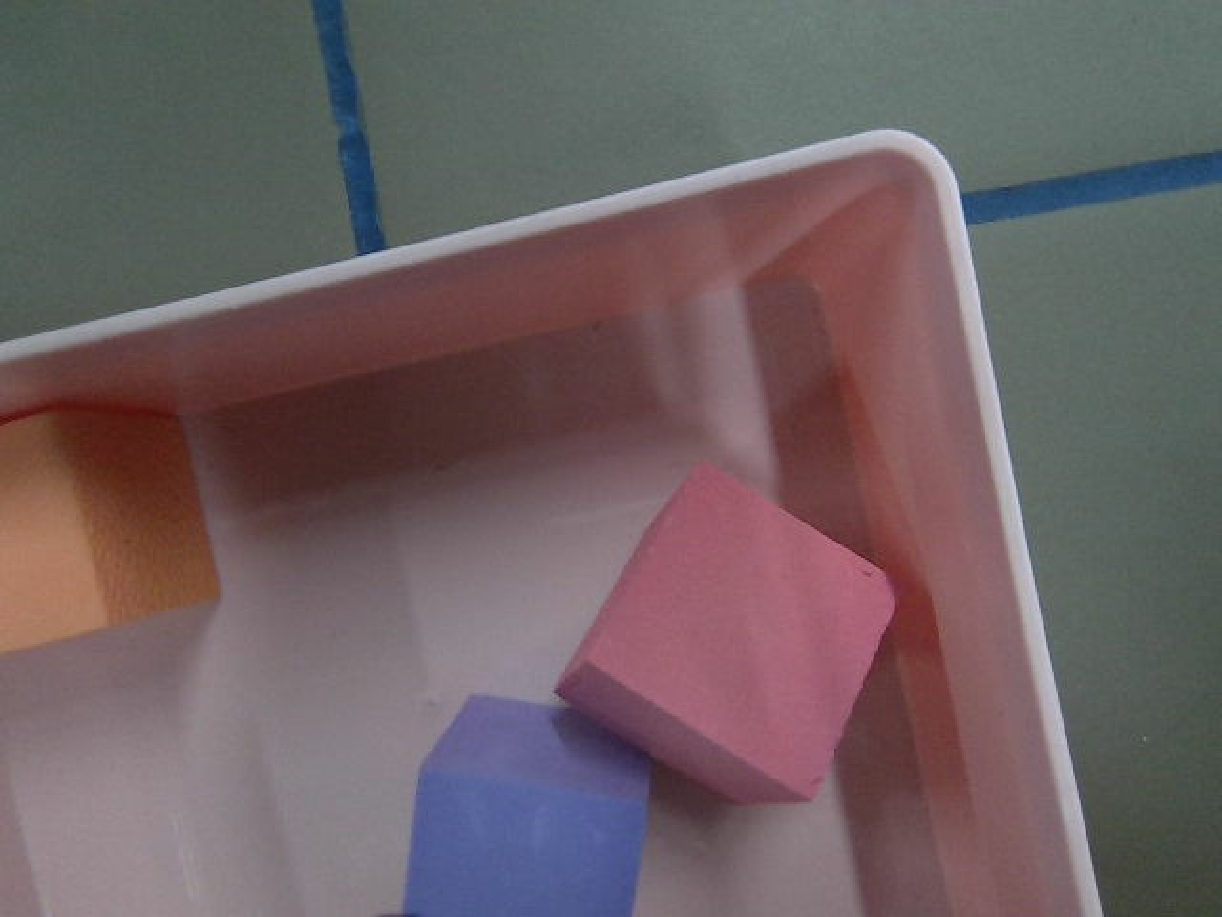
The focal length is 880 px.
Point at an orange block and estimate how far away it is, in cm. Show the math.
Position in the image: (104, 533)
Endpoints: (62, 410), (111, 624)
Apparent span = √((111 - 62)² + (624 - 410)²) = 220 px
True span ≈ 6.0 cm
Distance from the camera = focal length × true span / apparent span = 880 × 6.0 / 220 = 24.0 cm
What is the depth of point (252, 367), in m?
0.248
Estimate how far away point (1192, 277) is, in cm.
27.6
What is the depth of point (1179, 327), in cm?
27.6
